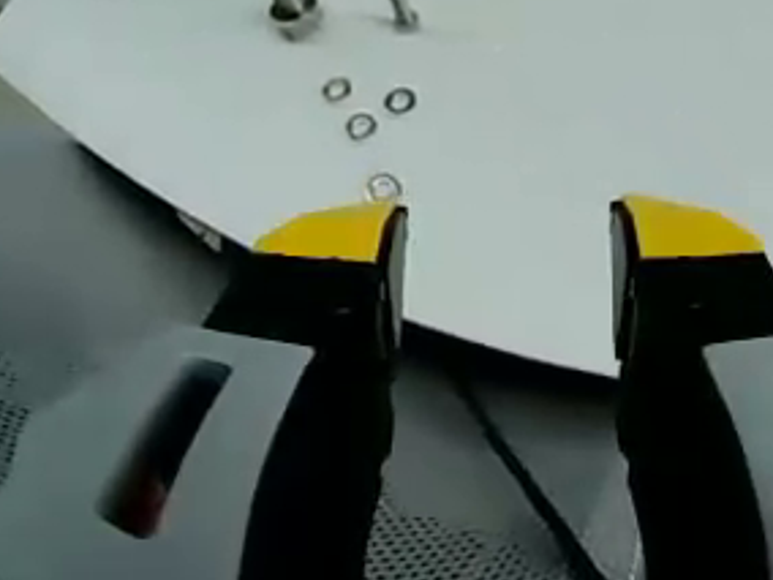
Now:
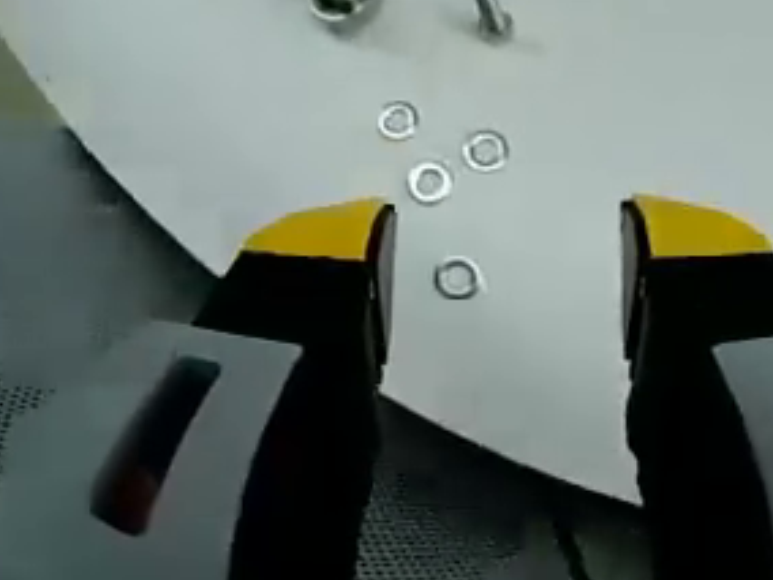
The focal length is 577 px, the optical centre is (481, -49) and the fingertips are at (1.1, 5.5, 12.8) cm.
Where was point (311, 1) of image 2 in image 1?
[269, 14]
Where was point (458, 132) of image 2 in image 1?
[383, 93]
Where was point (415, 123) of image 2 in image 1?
[350, 92]
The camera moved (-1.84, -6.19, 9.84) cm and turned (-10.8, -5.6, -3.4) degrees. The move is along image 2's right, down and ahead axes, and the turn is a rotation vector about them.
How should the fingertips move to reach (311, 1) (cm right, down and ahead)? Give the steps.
Match in image 1: (269, 14)
Lens distortion: small
With the camera's turn undone = (269, 14) rotated by (10.8, 5.6, 3.4) degrees = (331, -106)
Disparity in y = -106 - 1 = -107 px
Pixels from centre = -106 - (-49) = -57 px
Depth = (focal length · move down - pixels from centre · move ahead) / disparity = (577 · (-6.19) - (-57) · 9.84) / (-107) = (-3571.63 - (-560.88)) / (-107) = -3010.75 / (-107) = 28.1 cm
Right of the camera ≈ -8.6 cm
Down from the camera ≈ 2.5 cm
From the fingertips = (right, down, depth) - fingertips = (-8.6, 2.5, 28.1) - (1.1, 5.5, 12.8) = (-9.7, -3.0, 15.3) cm
If I closed now, would that point be between the fingertips? no
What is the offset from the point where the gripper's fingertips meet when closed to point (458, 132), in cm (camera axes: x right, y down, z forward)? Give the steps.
Match in image 1: (383, 93)
Lens distortion: small
With the camera's turn undone = (383, 93) rotated by (10.8, 5.6, 3.4) degrees = (437, -24)
Disparity in y = -24 - 132 = -156 px
Pixels from centre = -24 - (-49) = 25 px
Depth = (focal length · move down - pixels from centre · move ahead) / disparity = (577 · (-6.19) - 25 · 9.84) / (-156) = (-3571.63 - 246) / (-156) = -3817.63 / (-156) = 24.5 cm
Right of the camera ≈ -1.0 cm
Down from the camera ≈ 8.0 cm
From the fingertips = (right, down, depth) - fingertips = (-1.0, 8.0, 24.5) - (1.1, 5.5, 12.8) = (-2.1, 2.5, 11.7) cm
If I closed now, would that point be between the fingertips? no
